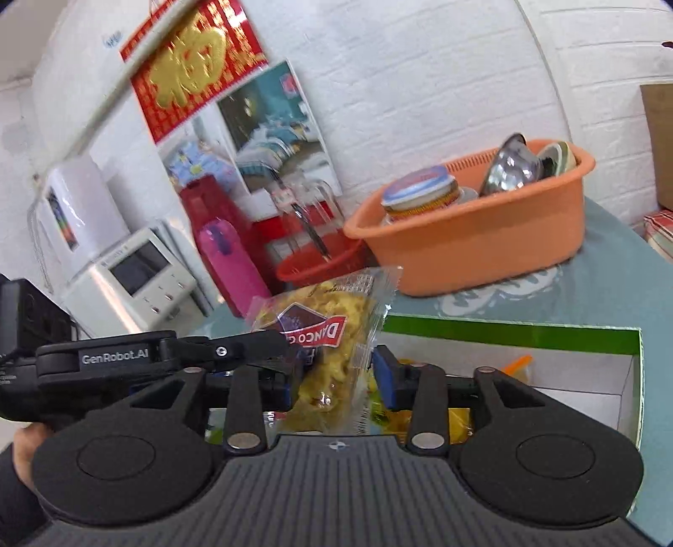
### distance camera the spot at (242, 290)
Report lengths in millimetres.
502 millimetres

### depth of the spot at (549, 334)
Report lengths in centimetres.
16.9 centimetres

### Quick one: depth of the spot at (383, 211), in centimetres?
47.7 centimetres

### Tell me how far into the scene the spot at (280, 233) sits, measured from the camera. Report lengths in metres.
0.645 metres

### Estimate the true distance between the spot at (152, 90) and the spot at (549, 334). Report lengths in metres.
0.859 metres

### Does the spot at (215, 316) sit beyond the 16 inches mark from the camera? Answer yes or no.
Yes

